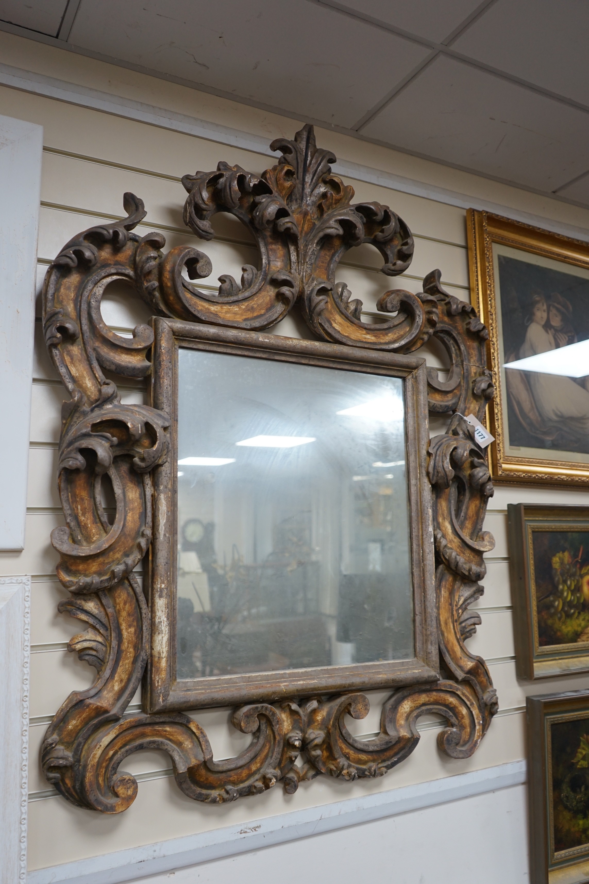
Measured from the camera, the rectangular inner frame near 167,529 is 1.66 m away.
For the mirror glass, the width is 0.46 m.
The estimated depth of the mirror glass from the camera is 1.79 m.
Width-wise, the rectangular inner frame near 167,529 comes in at 0.54 m.
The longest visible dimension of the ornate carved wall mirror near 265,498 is 1.28 m.
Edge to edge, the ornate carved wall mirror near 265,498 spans 0.84 m.
